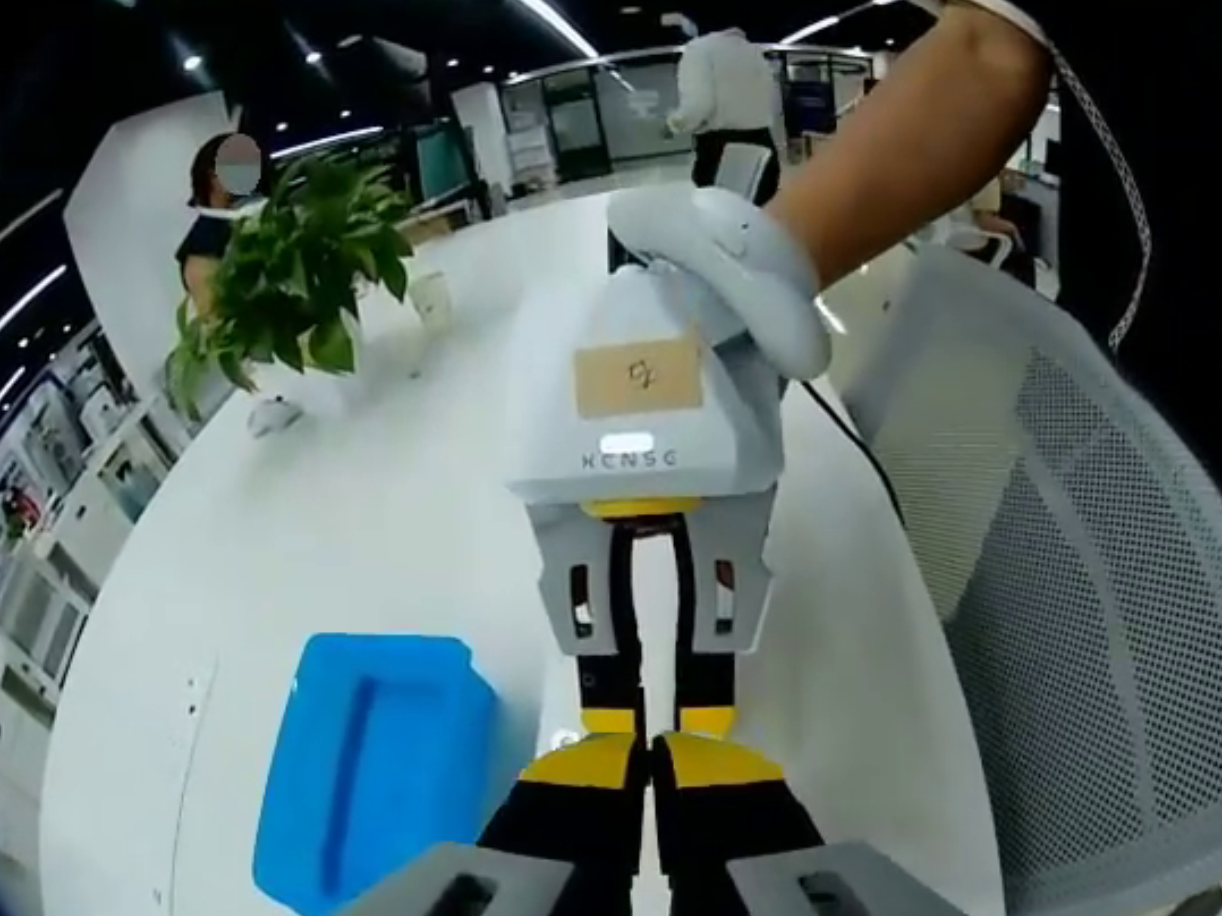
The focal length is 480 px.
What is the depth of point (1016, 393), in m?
0.235
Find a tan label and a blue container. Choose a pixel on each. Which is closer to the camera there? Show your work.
Tan label: at (649, 377), depth ~ 9.2 cm
Blue container: at (377, 769), depth ~ 22.4 cm
Comparison: 9.2 < 22.4
Closer to the camera: tan label
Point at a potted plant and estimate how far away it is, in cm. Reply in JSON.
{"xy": [323, 241], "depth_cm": 38.4}
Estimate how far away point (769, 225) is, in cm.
8.1
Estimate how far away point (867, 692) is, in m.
0.223
